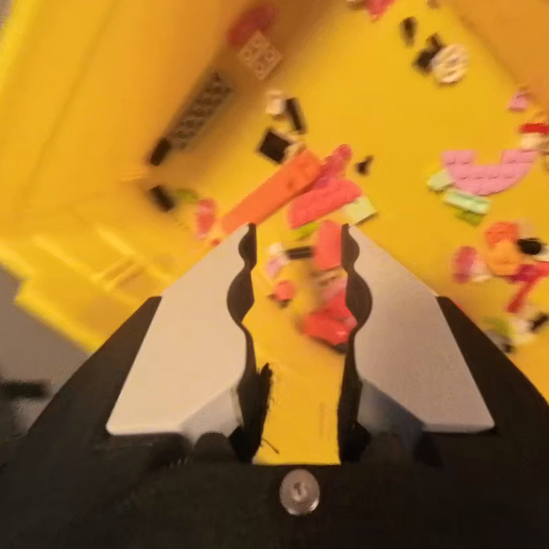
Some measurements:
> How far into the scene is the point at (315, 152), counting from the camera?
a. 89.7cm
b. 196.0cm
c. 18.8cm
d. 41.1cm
c
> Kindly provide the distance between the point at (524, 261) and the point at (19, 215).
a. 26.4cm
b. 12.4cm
a
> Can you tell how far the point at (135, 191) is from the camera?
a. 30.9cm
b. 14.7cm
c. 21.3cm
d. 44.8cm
c
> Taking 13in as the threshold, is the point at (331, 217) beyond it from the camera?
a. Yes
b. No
b
